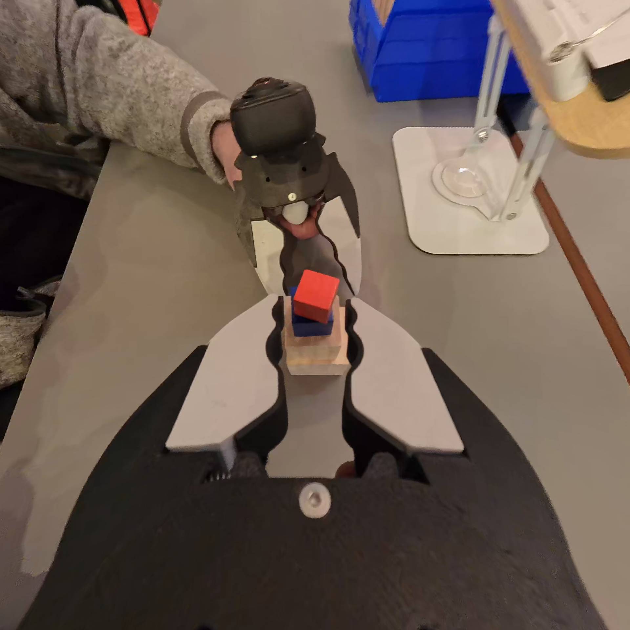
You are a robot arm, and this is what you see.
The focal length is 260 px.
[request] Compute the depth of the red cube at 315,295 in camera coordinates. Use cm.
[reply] 13.9 cm.
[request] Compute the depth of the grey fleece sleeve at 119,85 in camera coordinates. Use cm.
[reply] 29.2 cm.
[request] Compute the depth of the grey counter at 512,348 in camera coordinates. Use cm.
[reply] 27.1 cm.
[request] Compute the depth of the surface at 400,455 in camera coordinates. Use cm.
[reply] 6.4 cm.
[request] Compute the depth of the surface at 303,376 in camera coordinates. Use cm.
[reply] 25.7 cm.
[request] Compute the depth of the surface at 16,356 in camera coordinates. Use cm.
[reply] 25.3 cm.
